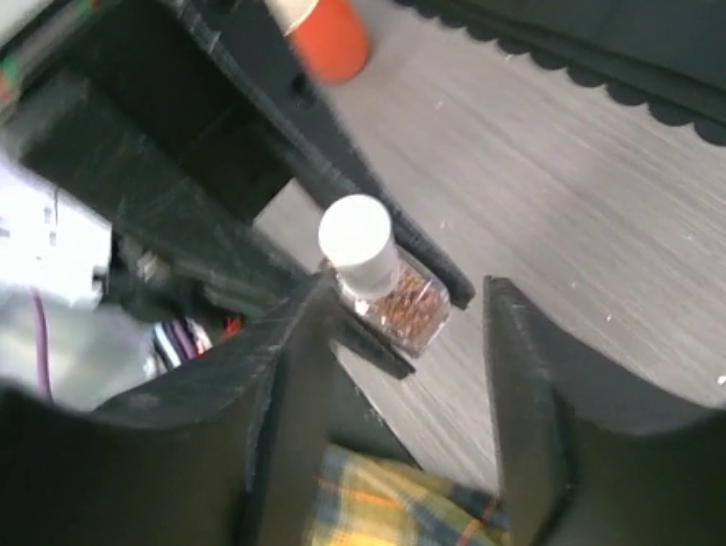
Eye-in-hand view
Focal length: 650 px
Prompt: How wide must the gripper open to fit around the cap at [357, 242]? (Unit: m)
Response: 0.015 m.

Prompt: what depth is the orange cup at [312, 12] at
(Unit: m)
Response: 0.528 m.

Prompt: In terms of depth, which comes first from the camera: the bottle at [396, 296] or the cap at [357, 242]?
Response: The cap.

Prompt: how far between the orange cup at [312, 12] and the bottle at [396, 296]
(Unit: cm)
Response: 40.8 cm.

